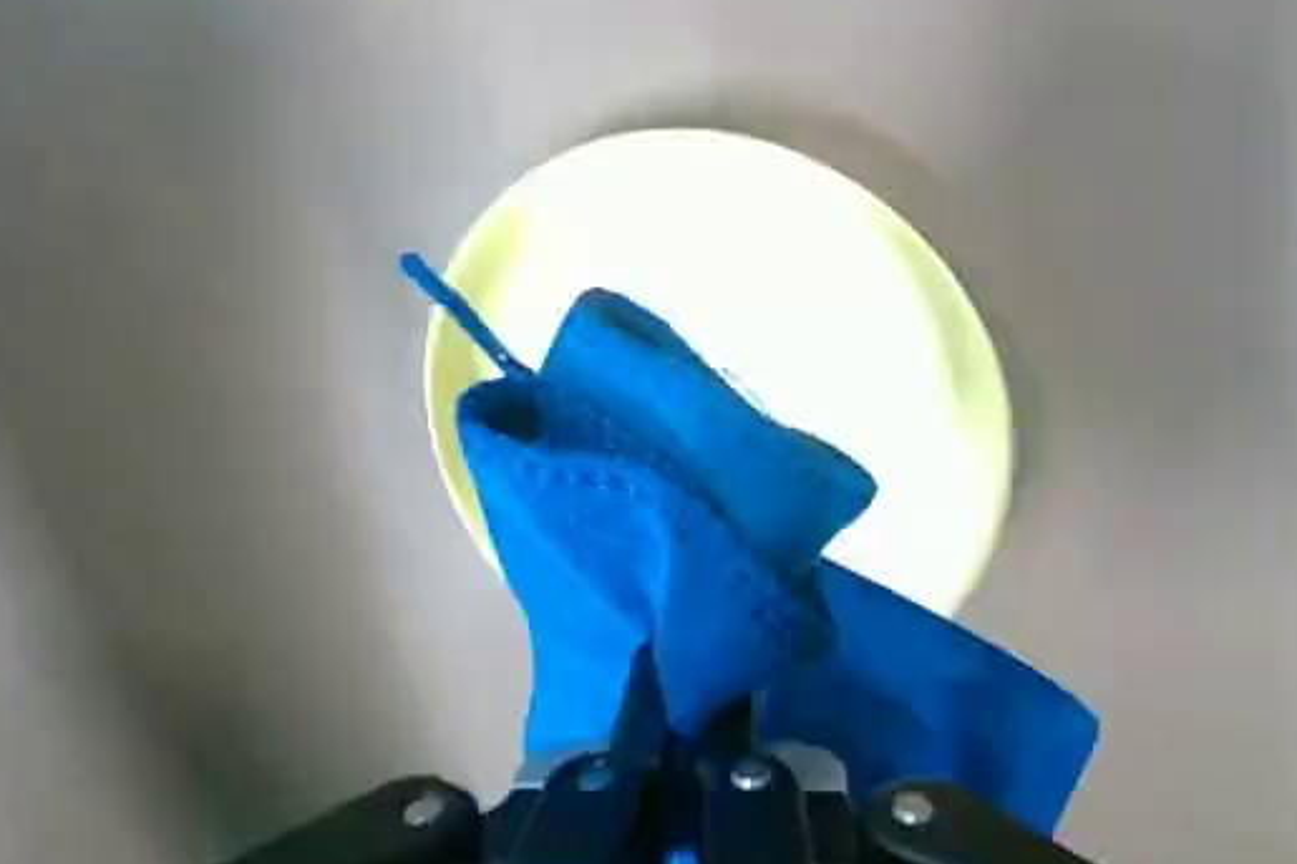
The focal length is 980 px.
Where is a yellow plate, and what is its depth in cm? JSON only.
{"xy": [792, 278], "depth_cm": 28.5}
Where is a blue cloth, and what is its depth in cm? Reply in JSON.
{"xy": [658, 512], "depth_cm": 12.9}
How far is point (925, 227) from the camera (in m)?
0.276
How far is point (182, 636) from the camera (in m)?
0.397
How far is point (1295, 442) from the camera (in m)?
0.271
